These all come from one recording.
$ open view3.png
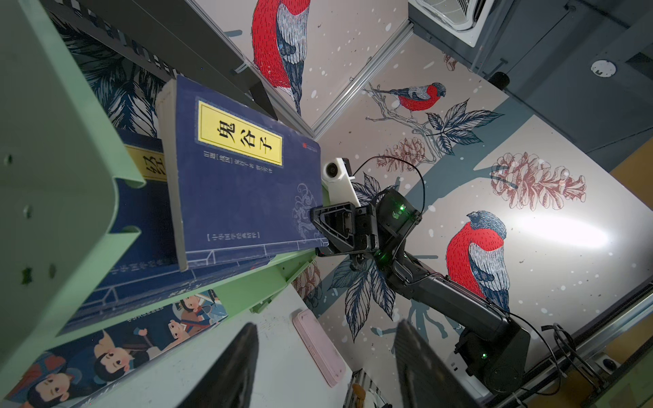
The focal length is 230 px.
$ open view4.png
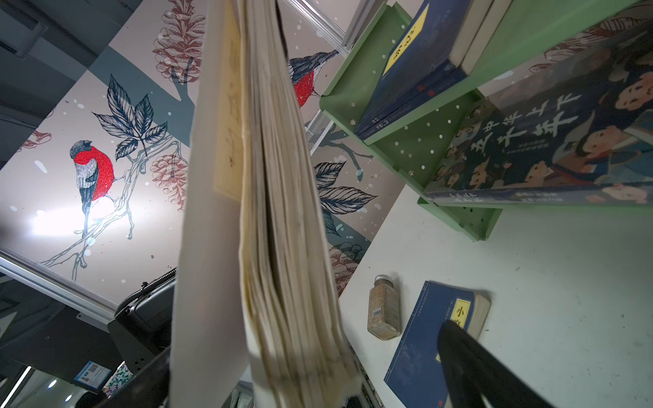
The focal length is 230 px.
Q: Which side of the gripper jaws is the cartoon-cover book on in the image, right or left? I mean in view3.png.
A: Left
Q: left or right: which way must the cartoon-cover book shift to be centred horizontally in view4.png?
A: Left
